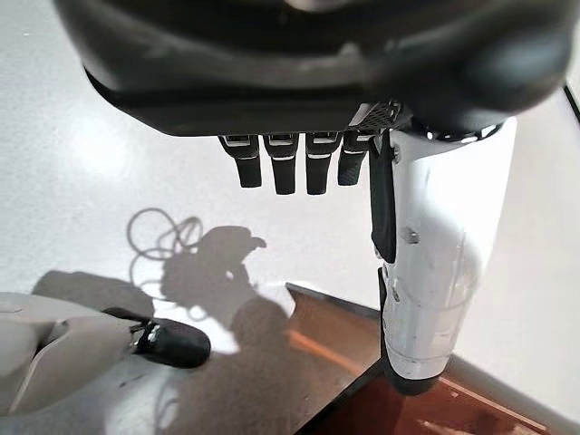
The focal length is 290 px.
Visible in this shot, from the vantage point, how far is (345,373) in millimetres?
549

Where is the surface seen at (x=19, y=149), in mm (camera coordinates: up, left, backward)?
(100, 432, -444)

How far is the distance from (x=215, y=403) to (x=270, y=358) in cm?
10.9

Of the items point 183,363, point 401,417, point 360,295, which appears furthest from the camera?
point 360,295

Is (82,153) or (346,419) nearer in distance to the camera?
(346,419)

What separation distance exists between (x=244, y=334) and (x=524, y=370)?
0.736 metres

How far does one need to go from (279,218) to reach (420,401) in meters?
0.393

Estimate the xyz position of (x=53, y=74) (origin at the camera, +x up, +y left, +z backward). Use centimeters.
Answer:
(23.6, 41.2, -48.4)

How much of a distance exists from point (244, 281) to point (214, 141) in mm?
276

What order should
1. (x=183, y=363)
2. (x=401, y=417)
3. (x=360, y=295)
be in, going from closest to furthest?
(x=401, y=417)
(x=183, y=363)
(x=360, y=295)

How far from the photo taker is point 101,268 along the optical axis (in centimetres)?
45.3

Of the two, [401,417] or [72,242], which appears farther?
[72,242]

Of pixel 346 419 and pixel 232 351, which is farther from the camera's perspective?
pixel 232 351

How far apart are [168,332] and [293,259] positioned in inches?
9.74

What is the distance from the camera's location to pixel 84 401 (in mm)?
414

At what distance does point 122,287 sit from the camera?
0.458m

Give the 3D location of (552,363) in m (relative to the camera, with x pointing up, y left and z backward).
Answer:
(-0.410, -0.698, -0.772)

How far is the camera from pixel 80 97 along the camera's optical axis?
1.616 feet

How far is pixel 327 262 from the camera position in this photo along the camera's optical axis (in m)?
0.598

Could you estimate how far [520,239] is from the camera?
0.828 metres

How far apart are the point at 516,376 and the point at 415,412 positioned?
2.241ft

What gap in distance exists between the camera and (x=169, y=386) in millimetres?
453

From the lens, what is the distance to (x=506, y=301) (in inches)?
29.77
